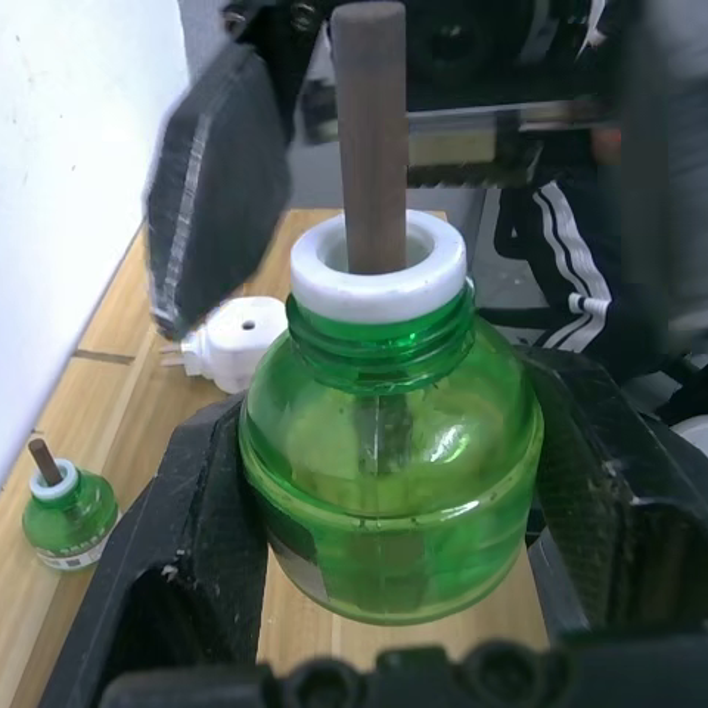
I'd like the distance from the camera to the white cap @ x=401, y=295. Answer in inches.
2.6 in
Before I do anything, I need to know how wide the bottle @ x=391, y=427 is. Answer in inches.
1.6 in
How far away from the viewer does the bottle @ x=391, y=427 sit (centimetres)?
7.0 cm
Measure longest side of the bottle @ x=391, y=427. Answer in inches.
2.3 in
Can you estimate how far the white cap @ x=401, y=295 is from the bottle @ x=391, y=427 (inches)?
0.6 in
